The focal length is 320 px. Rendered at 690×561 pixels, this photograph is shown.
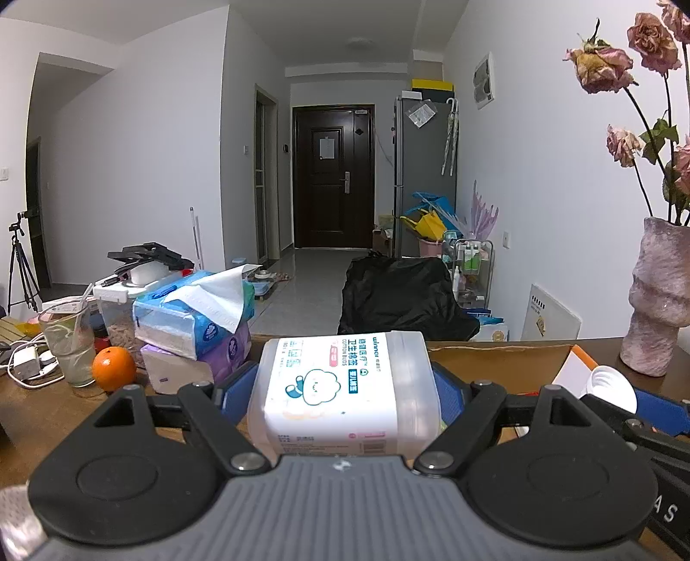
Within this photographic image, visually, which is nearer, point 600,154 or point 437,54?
point 600,154

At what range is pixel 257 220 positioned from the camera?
3.423 m

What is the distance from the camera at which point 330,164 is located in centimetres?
435.0

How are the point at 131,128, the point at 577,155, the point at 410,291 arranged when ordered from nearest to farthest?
the point at 577,155
the point at 410,291
the point at 131,128

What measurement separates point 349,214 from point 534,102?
3544 millimetres

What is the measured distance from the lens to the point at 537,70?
1.013m

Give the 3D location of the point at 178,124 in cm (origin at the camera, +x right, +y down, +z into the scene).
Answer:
(-141.2, -138.8, 223.5)

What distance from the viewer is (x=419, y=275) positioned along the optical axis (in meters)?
1.444

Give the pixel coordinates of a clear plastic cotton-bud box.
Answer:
(341,389)

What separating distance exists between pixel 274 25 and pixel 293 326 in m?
3.009

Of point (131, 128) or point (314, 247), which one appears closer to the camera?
point (131, 128)

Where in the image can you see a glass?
(69,341)

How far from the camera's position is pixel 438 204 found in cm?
235.3

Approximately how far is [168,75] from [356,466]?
3198mm

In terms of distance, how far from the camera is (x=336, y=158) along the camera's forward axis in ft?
14.161

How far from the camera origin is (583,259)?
35.29 inches

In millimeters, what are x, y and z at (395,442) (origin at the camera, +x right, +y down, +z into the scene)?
(19, 57, 107)

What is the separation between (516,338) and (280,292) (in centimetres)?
207.5

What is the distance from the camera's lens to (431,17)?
6.682 feet
